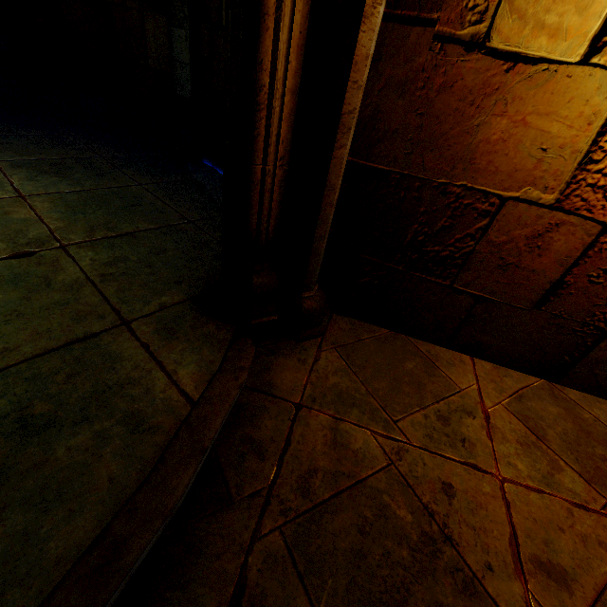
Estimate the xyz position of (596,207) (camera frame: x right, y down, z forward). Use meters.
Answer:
(1.57, -0.52, 1.63)

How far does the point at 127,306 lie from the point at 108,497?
119 cm

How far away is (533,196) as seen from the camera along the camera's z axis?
168cm

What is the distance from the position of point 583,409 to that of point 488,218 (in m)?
1.56

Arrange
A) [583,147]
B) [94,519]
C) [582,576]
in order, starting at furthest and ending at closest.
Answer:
[583,147] → [582,576] → [94,519]

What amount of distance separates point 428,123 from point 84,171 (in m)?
3.99

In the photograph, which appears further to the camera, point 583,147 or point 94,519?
point 583,147

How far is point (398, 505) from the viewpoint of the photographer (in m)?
1.43

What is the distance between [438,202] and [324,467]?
1617 mm

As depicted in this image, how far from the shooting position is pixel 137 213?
3090 mm

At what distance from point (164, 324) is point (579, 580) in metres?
2.45

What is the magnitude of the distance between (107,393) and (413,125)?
2134 mm

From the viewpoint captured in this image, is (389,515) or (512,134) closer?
(389,515)

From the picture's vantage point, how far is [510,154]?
160 centimetres

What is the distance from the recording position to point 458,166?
170cm

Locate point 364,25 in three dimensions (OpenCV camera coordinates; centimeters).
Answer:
(26, -116, 127)

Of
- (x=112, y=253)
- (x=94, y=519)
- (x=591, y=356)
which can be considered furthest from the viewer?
(x=112, y=253)

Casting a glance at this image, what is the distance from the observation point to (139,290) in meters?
2.19

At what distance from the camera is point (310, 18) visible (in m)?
1.31

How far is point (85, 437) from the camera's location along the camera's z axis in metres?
1.36

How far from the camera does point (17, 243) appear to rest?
2365 millimetres

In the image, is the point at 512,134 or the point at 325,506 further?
the point at 512,134

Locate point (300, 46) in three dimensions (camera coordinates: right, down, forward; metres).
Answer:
(-0.02, -1.16, 1.38)
